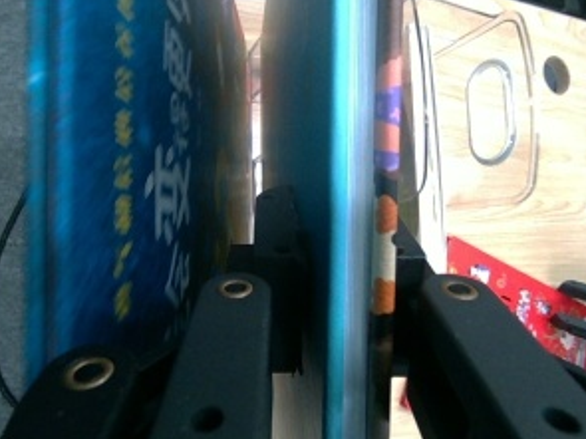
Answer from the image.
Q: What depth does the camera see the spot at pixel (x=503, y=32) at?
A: 32.8 cm
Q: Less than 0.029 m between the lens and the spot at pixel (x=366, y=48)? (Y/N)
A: N
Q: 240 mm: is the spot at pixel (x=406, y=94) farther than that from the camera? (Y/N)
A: Y
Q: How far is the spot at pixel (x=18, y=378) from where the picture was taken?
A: 83.3 cm
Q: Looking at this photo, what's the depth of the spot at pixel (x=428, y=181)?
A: 29.3 cm
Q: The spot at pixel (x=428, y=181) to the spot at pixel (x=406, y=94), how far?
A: 6.6 cm
